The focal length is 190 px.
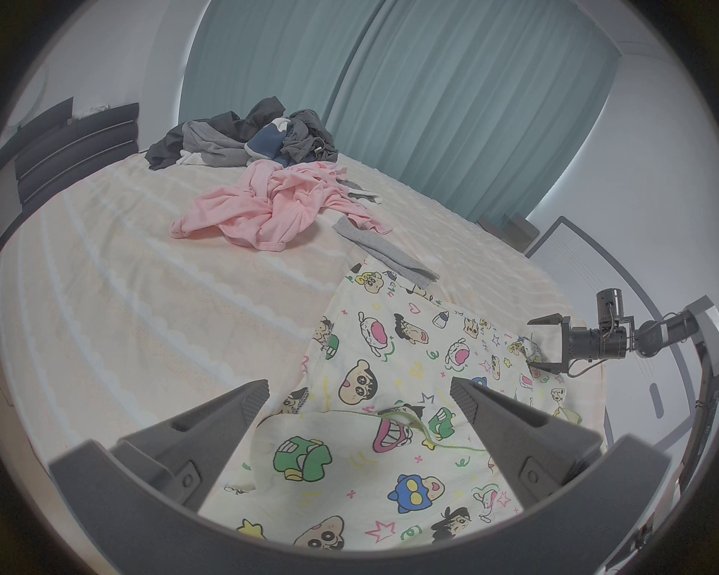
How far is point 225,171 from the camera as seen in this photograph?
387 millimetres

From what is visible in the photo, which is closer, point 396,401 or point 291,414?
point 291,414

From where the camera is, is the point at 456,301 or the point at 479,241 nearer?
the point at 456,301

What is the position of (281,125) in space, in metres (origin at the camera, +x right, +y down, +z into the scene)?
(-0.192, -0.404, 0.375)

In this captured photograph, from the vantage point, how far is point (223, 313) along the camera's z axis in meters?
0.183

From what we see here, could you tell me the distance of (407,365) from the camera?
229mm

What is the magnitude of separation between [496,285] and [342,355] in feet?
1.954

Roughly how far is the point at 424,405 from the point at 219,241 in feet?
1.119

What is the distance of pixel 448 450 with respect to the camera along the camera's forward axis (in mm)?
154

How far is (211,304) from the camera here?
18.3 cm

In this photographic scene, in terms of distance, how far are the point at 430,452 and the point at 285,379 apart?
0.159 metres

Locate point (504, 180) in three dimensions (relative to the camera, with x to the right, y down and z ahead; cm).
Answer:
(111.7, -81.5, 114.4)

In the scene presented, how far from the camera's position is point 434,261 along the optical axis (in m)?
0.434

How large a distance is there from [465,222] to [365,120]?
36.78 inches

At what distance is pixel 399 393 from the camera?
19.9 centimetres

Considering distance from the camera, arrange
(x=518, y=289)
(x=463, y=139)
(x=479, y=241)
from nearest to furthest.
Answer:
(x=518, y=289) → (x=479, y=241) → (x=463, y=139)

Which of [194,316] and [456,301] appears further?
[456,301]

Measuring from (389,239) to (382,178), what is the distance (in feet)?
2.034

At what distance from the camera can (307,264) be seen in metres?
0.284

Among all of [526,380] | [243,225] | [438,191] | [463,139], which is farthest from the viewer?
[438,191]

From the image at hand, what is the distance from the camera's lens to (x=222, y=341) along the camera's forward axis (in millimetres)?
164

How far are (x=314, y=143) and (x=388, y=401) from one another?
23.07 inches

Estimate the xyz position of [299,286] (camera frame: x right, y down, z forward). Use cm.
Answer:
(-7.9, -0.1, 25.0)
